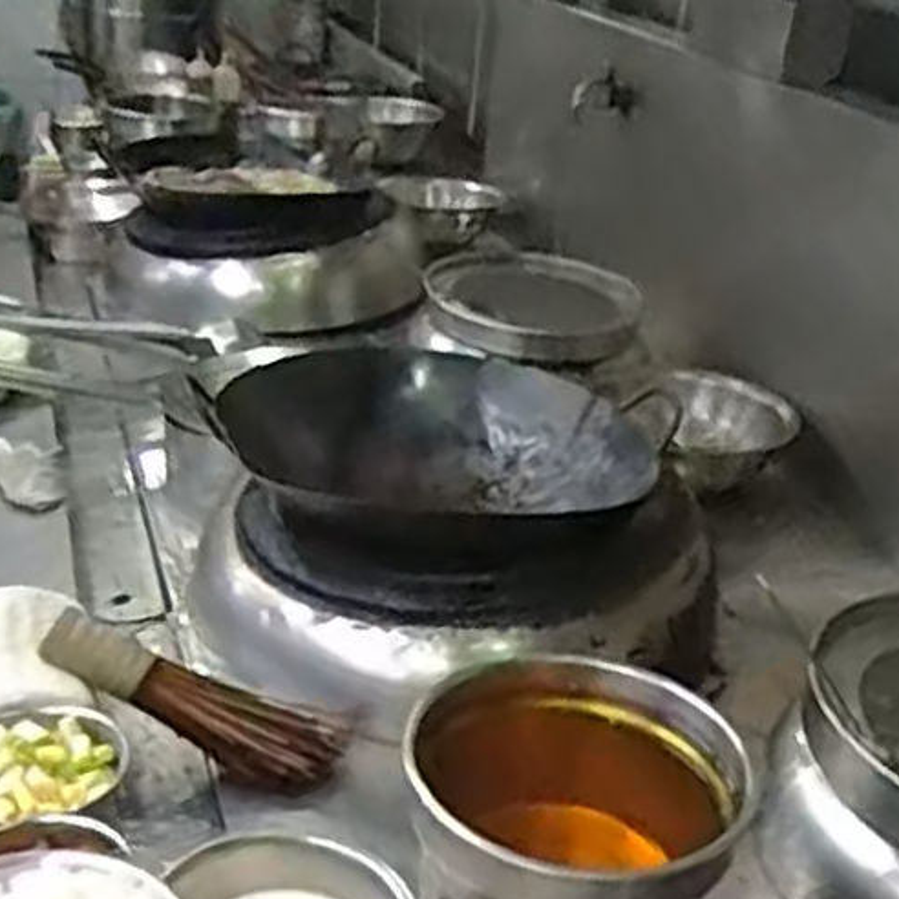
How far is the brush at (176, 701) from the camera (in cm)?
108.4
